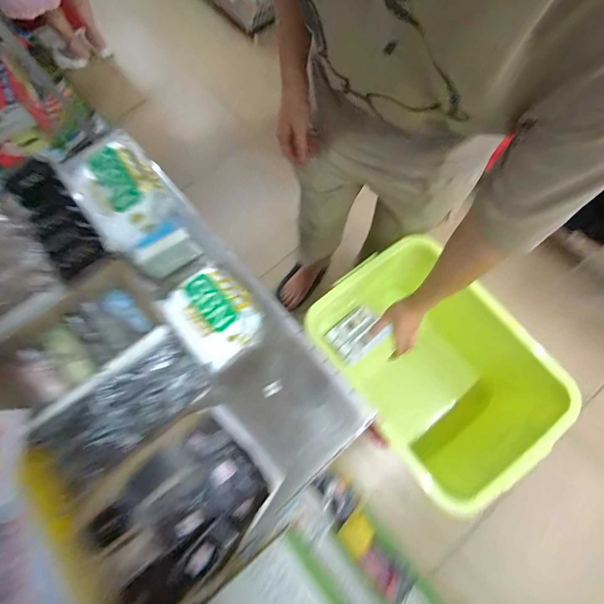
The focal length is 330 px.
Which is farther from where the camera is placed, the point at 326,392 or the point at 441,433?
the point at 441,433

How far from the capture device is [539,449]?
2.094ft

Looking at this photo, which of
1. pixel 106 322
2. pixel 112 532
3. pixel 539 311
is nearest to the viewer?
pixel 112 532

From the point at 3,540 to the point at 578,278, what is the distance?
1690 millimetres

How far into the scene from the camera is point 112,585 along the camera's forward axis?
0.455m

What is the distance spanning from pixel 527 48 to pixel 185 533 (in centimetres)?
65.2

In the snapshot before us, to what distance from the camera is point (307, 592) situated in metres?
0.470

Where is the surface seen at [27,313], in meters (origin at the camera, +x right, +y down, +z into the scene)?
(-0.446, 0.018, 0.532)

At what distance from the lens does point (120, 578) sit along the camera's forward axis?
45.8 cm

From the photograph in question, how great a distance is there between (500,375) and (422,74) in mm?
896

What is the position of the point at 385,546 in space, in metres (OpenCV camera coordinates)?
(0.258, 0.759, 1.016)

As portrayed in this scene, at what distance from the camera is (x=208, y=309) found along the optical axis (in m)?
0.525

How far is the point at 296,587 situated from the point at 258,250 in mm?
1204

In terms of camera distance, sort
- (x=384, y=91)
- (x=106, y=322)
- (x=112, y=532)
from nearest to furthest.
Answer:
(x=384, y=91)
(x=112, y=532)
(x=106, y=322)

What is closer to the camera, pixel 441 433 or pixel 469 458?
pixel 469 458

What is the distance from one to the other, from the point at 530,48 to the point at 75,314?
679 mm

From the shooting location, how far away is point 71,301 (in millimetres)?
548

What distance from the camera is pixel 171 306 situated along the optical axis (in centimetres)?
55.4

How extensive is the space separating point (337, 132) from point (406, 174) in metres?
0.154

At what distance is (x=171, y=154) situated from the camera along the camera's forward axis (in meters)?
1.975

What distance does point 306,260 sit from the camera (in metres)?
1.404

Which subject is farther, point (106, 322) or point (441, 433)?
point (441, 433)

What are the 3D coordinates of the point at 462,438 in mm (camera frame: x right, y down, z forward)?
(422, 358, 861)
